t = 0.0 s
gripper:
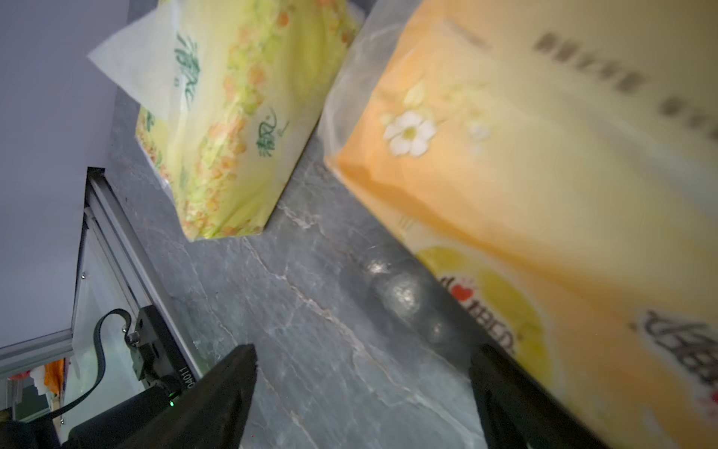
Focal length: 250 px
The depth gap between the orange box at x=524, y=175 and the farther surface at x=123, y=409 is 137 mm.
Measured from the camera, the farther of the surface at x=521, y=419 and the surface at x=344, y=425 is the surface at x=344, y=425.
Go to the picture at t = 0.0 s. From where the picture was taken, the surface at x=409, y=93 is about 73 mm away.
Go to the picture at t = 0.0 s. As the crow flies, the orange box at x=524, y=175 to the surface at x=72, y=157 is 462 mm.
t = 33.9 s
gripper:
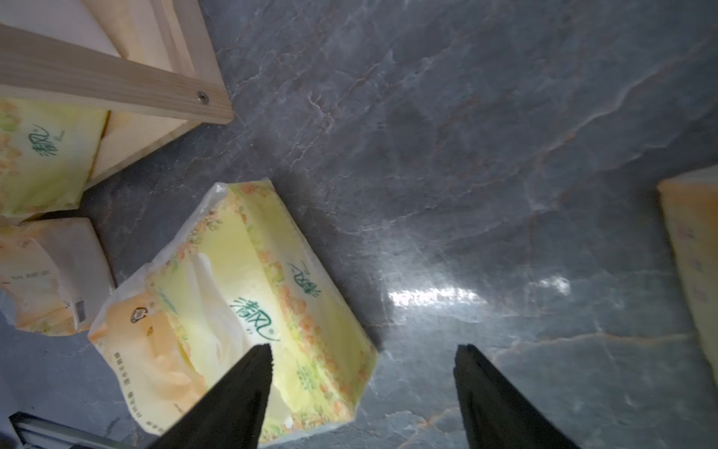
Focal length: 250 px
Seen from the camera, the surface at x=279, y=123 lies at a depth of 151 mm.
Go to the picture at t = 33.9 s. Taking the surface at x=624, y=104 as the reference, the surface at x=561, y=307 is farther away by 21 mm.
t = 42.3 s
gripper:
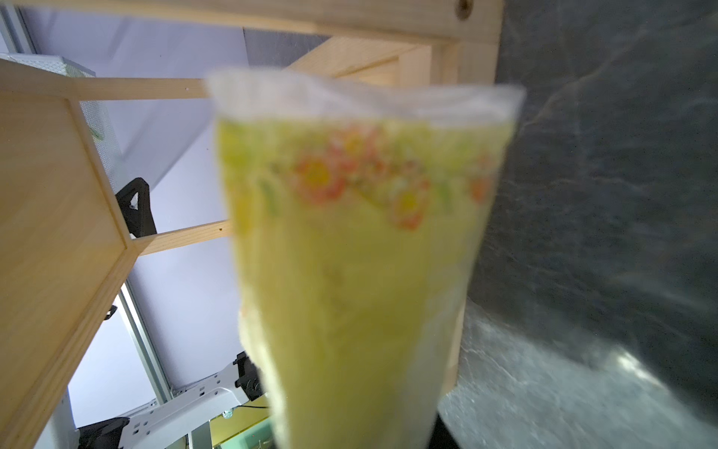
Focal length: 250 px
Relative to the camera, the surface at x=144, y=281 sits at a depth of 652 mm.
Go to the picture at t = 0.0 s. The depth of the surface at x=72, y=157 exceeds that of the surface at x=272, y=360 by 139 mm.
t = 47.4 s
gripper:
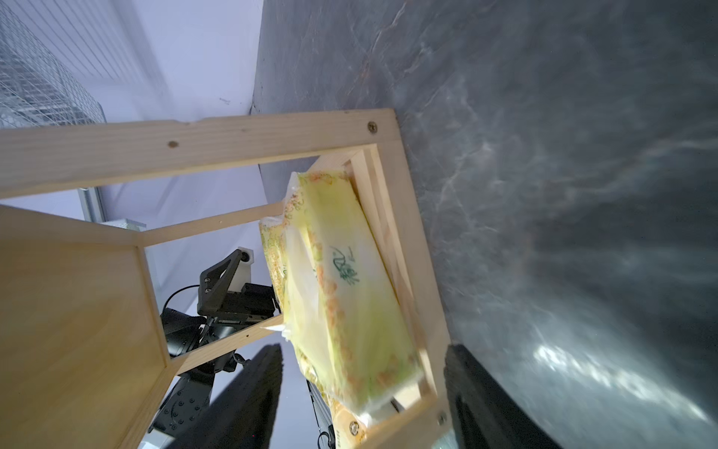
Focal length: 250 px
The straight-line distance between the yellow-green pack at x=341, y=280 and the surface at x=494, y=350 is 85 mm.
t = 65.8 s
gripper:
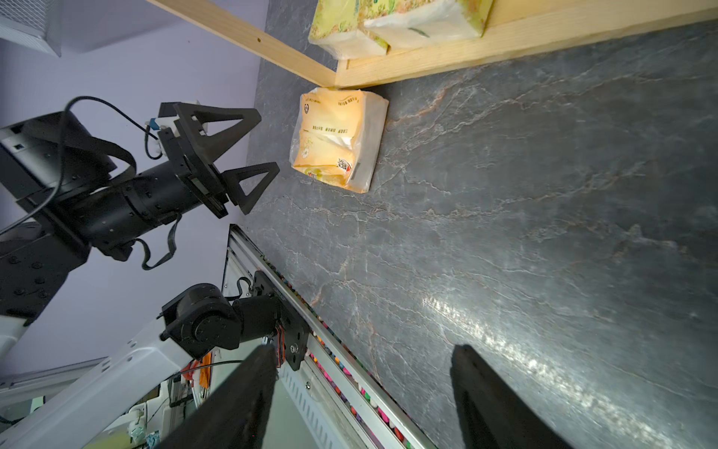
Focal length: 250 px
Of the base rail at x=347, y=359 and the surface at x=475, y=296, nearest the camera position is the surface at x=475, y=296.
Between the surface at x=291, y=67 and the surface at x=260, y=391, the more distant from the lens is the surface at x=291, y=67.
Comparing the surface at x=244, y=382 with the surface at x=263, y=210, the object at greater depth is the surface at x=263, y=210.
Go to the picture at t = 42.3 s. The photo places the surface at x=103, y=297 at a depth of 218 mm.
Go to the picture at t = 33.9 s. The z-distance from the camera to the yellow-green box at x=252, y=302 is 132 mm.
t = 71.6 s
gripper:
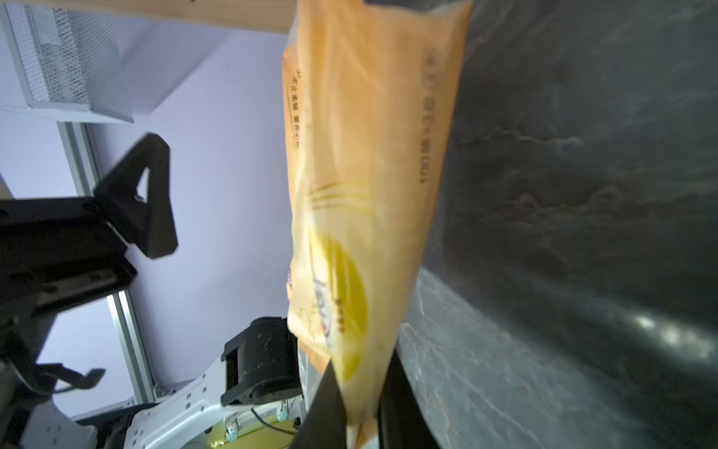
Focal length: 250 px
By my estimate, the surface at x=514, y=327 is 100 mm from the camera.
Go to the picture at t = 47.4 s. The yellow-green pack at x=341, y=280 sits 141 mm from the camera.
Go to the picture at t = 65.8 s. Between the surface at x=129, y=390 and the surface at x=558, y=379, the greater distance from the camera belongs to the surface at x=129, y=390.
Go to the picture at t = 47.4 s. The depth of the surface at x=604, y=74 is 72 mm.
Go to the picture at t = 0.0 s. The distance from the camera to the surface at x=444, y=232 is 67 mm.
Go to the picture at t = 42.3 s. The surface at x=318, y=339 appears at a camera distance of 67 mm.
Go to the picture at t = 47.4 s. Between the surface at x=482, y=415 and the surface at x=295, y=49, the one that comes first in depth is the surface at x=482, y=415.
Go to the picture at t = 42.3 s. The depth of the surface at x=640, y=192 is 65 mm.
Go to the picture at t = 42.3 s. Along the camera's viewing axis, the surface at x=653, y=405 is 71 mm out.
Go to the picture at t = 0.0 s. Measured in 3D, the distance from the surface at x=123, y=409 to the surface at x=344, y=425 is 192 mm.
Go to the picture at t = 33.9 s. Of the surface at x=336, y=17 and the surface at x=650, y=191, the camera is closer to the surface at x=650, y=191.
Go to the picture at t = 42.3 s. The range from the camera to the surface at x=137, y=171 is 589 mm.
